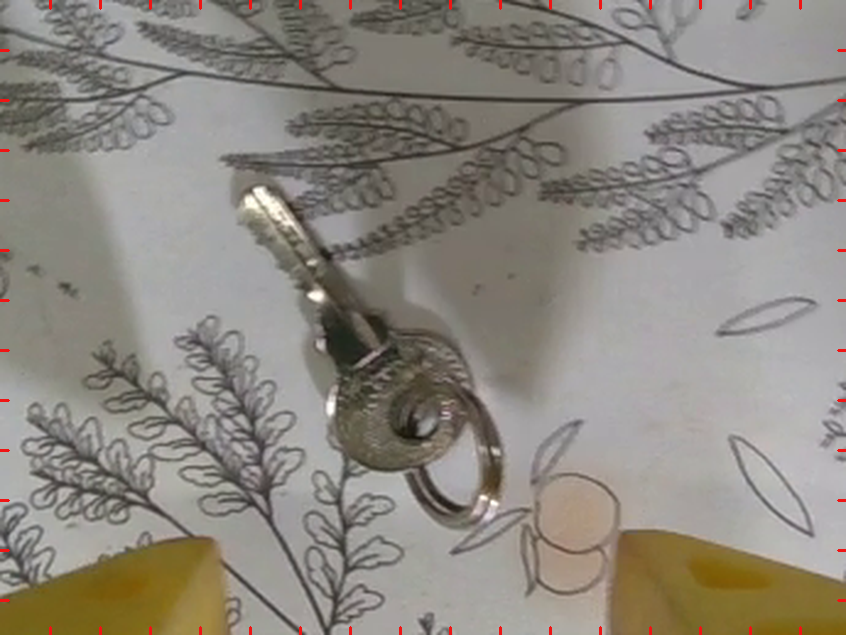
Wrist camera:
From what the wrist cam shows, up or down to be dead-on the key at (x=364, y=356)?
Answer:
To line up on the key at (x=364, y=356), the camera view shows the gripper should go up.
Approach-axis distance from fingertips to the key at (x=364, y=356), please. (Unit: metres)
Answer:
The along-axis distance from the fingertips to the key at (x=364, y=356) works out to 0.017 meters.
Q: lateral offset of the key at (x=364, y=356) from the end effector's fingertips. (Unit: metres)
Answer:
Relative to the jaws, the side-to-side position of the key at (x=364, y=356) is 0.006 meters left.
